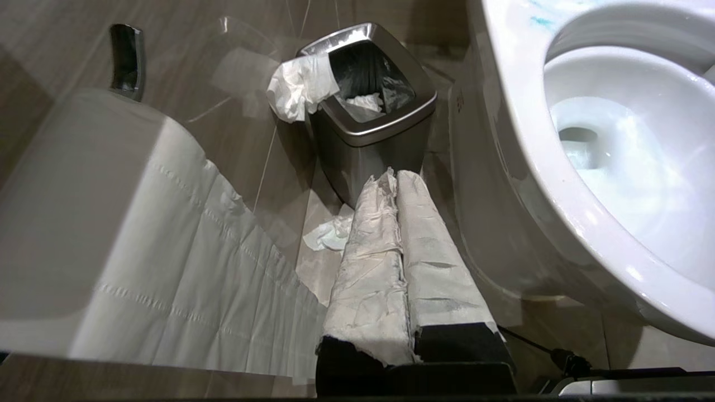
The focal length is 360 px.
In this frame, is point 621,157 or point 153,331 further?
point 621,157

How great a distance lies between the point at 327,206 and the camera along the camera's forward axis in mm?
833

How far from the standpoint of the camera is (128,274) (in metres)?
0.141

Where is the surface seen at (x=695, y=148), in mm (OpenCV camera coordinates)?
(465, -82, 492)

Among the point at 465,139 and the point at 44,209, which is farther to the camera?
the point at 465,139

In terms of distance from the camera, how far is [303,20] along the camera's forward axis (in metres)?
0.681

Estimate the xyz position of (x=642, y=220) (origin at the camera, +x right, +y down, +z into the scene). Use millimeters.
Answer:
(388, 18, 487)

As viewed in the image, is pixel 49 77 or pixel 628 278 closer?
pixel 49 77

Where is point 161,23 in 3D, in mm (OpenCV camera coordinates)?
(-156, -146, 283)

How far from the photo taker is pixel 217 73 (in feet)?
1.252

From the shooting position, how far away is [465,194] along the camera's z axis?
0.771 metres

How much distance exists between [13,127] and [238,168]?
0.277 metres

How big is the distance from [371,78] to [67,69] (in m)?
0.563

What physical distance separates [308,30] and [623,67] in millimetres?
544

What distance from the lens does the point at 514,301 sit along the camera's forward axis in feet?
2.389

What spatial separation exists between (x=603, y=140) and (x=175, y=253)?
648mm

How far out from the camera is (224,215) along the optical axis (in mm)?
212

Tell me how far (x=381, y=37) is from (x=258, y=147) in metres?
0.306

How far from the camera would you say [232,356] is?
0.234 metres

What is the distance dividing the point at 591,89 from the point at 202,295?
1.991 ft

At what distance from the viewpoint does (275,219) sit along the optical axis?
0.620m

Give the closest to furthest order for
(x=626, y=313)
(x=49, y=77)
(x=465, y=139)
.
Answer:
1. (x=49, y=77)
2. (x=626, y=313)
3. (x=465, y=139)

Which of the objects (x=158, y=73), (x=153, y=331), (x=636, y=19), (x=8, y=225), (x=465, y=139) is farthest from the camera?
(x=465, y=139)
